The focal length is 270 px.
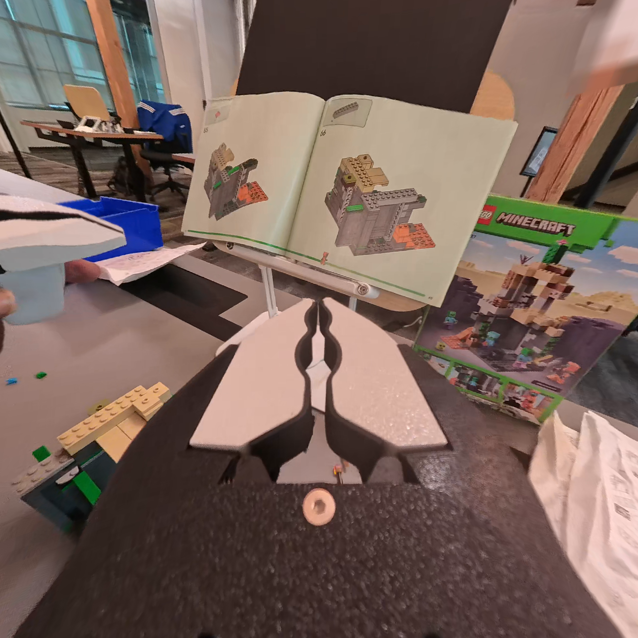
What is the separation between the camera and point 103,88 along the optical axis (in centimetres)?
486.4

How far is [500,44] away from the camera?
3.49 metres

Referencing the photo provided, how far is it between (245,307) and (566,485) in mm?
525

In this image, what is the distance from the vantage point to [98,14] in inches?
117.14

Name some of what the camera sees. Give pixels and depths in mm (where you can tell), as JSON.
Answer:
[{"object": "green lego box", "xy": [535, 310], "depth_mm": 315}, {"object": "partly built lego model", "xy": [96, 431], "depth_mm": 216}, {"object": "blue bin", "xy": [127, 221]}]

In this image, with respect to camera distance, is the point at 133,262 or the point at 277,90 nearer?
the point at 277,90

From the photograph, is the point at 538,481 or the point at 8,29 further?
the point at 8,29

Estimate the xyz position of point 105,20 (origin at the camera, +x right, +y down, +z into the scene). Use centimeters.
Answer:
(-241.6, -338.7, 303.4)

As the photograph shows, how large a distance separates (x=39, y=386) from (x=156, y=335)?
0.15 m

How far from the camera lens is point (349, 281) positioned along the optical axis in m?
0.29

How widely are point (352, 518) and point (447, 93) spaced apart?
0.34 m

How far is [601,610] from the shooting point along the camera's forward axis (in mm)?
42

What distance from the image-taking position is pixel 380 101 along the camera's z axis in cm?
26.5

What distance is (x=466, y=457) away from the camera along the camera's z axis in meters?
0.06

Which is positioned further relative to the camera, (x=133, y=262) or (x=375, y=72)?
(x=133, y=262)

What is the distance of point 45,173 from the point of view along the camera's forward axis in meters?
4.06

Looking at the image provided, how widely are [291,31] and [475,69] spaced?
0.704 feet

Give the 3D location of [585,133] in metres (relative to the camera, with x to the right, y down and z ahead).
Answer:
(1.578, -1.097, 1.582)
